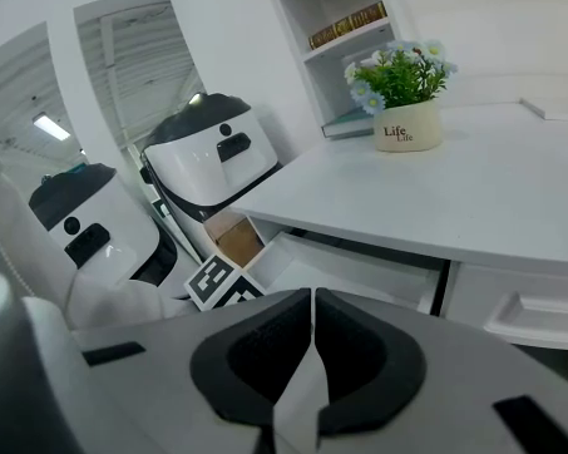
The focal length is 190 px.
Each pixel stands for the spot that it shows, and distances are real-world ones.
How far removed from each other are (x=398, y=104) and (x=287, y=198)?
24.0 centimetres

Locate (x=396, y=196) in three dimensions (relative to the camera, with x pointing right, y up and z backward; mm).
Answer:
(127, 33, -189)

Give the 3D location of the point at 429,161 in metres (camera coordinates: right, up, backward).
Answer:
(0.204, 0.090, -0.208)

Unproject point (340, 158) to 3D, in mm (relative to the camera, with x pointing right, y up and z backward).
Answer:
(112, 138, -353)

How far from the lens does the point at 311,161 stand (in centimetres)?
41.8

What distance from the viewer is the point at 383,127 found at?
0.262m

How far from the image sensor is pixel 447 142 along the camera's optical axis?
0.225m

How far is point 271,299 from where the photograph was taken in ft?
0.337

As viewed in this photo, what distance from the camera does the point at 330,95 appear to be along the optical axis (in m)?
0.488

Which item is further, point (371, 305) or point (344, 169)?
point (344, 169)

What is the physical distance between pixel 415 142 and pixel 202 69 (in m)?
1.548

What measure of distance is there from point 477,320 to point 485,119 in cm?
39.6

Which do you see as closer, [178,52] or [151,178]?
[151,178]

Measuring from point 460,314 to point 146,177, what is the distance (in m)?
1.228

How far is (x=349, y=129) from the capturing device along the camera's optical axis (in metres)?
0.435

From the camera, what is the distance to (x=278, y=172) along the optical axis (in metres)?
0.450

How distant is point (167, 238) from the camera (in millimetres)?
739

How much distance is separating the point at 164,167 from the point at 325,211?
2.493ft

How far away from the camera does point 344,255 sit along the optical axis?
32.0cm

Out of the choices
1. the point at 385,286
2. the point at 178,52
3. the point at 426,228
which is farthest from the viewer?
the point at 178,52

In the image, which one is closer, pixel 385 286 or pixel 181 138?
pixel 385 286

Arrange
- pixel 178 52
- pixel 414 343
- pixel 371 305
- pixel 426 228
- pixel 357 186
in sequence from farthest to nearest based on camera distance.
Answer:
1. pixel 178 52
2. pixel 357 186
3. pixel 426 228
4. pixel 371 305
5. pixel 414 343

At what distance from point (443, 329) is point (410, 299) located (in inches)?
9.91
